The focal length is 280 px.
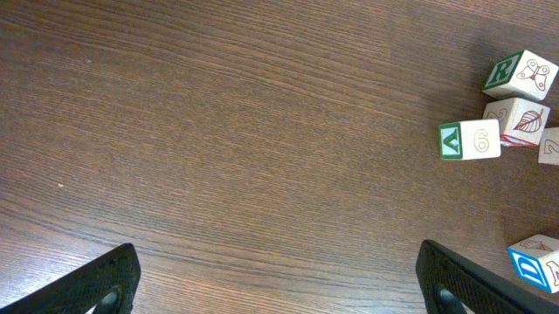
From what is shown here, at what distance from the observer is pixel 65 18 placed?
0.241 metres

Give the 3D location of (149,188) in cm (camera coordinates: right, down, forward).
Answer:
(-11.2, 2.7, 24.1)

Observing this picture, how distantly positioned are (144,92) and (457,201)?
0.948 feet

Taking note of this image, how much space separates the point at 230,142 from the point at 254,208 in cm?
6.0

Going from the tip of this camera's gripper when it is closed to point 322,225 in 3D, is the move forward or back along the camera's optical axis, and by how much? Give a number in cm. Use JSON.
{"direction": "forward", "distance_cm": 15.0}

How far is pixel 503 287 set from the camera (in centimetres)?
6.6

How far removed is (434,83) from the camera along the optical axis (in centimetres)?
24.9

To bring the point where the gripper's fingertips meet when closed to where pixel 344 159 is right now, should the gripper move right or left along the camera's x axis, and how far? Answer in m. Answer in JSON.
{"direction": "right", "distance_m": 0.056}

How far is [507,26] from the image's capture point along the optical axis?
0.825ft

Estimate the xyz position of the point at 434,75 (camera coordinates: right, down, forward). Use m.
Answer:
(0.136, -0.073, 0.249)

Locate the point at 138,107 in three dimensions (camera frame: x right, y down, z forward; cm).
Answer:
(-12.2, -4.3, 24.2)

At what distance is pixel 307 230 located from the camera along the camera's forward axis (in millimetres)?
245

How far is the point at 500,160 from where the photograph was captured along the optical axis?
25.0cm

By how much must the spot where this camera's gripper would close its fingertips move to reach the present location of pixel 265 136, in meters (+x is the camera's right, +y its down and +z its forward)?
(-0.012, -0.052, 0.149)

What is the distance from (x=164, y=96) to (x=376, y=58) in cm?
18.7

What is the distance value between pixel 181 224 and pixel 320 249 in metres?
0.122

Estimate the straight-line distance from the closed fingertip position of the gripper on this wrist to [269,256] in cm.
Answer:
15.7

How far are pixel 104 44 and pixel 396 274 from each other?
32.3 centimetres

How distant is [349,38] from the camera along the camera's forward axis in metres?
0.248

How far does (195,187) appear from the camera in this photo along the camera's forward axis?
0.242 metres

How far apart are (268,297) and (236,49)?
21.7cm

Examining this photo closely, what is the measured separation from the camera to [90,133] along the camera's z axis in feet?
0.788
